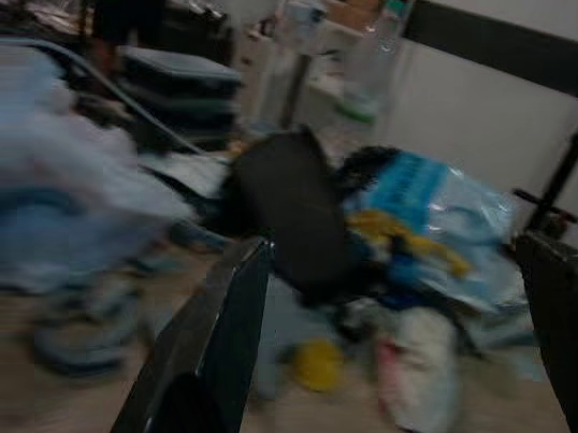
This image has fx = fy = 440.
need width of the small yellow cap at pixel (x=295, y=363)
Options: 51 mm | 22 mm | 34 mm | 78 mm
34 mm
